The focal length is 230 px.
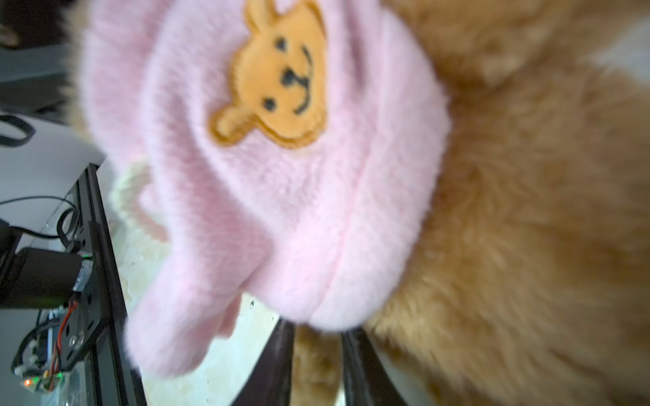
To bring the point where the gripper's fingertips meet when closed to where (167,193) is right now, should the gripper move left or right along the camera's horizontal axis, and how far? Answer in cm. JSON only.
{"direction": "left", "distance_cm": 3.8}

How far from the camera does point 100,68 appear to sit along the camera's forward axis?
65mm

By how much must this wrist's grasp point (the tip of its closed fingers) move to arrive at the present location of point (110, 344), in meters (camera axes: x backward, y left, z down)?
(-0.137, 0.207, 0.094)

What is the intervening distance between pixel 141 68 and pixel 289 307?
0.254 feet

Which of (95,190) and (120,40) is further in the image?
(95,190)

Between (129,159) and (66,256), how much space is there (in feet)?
1.081

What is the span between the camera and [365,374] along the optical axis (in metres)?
0.061

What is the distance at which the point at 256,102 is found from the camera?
0.196ft

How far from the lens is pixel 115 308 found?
250mm

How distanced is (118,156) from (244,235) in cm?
4.7

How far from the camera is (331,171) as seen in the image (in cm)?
5.8

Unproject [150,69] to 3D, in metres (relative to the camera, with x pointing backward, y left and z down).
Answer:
(-0.061, 0.044, -0.031)

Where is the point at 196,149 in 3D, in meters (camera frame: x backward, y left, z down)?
(-0.061, 0.032, -0.011)

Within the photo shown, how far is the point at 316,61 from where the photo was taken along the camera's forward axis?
0.055 metres

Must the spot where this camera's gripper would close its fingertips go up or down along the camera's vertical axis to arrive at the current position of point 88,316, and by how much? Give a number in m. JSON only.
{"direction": "down", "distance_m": 0.078}

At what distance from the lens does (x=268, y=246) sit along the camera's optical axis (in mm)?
68

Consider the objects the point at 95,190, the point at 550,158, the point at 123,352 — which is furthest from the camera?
the point at 95,190

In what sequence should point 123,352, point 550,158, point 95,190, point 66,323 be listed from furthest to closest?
point 95,190 > point 66,323 > point 123,352 > point 550,158

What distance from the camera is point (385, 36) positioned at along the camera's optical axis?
50 millimetres

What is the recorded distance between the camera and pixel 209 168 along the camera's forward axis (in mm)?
62

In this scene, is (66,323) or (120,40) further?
(66,323)

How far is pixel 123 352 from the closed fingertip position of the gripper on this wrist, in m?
0.240

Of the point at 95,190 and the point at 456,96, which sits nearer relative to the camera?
the point at 456,96

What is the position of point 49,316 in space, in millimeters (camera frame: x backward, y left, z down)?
(-316, 369, 162)

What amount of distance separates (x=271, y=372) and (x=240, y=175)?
0.052 m

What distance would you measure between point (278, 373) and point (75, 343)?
318mm
